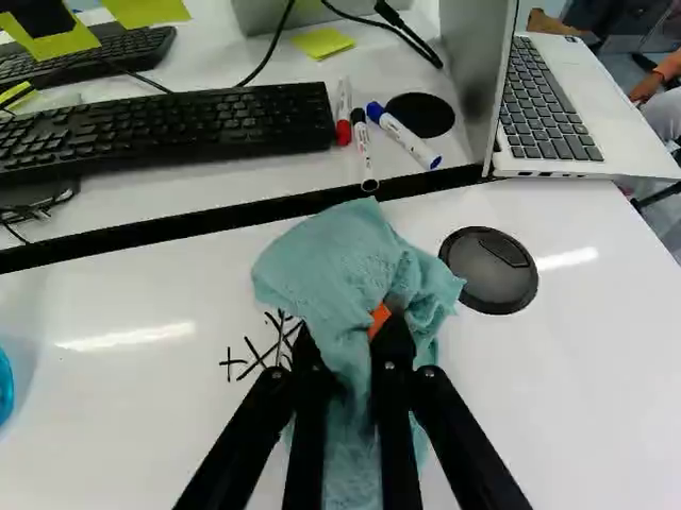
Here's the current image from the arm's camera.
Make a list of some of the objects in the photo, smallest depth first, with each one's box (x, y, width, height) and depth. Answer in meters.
- black keyboard: [0, 83, 334, 103]; 0.274 m
- whiteboard marker: [366, 101, 77, 69]; 0.281 m
- black keyboard: [500, 36, 103, 126]; 0.298 m
- whiteboard marker: [350, 108, 29, 84]; 0.300 m
- silver laptop: [441, 0, 240, 180]; 0.313 m
- black cable: [320, 0, 124, 69]; 0.372 m
- yellow sticky note: [292, 28, 62, 32]; 0.393 m

